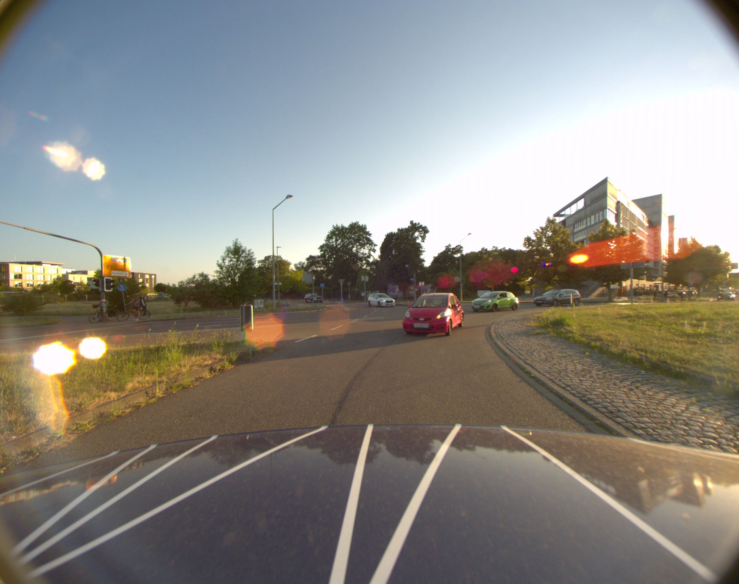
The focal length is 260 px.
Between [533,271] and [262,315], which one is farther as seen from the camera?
[533,271]

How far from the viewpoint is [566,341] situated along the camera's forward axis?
7222mm

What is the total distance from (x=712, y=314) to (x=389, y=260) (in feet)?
146

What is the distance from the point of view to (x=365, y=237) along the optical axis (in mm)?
68432

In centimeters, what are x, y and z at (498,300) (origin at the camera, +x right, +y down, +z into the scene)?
(910, 40, 1845)

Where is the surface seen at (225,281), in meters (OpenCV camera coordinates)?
(-15.90, -1.41, 28.36)

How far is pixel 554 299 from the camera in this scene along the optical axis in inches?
951

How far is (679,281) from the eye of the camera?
50.7m

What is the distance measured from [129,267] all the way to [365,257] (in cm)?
5453

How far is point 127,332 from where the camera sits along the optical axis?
13.1m

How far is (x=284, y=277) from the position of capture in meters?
79.3

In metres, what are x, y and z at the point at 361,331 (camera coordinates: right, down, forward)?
(-0.41, 1.56, 11.24)

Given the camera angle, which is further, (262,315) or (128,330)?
(262,315)

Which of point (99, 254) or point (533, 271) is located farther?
point (533, 271)

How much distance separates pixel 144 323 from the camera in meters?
17.9

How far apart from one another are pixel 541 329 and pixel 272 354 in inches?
364

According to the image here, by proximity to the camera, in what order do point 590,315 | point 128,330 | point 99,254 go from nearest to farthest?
point 590,315
point 128,330
point 99,254

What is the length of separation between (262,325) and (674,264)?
76811 millimetres

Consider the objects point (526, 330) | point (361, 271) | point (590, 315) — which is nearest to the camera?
point (526, 330)

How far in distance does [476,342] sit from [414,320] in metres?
2.20

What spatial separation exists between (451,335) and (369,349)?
3155mm

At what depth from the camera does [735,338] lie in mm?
6523

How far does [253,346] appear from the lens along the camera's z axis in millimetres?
7594
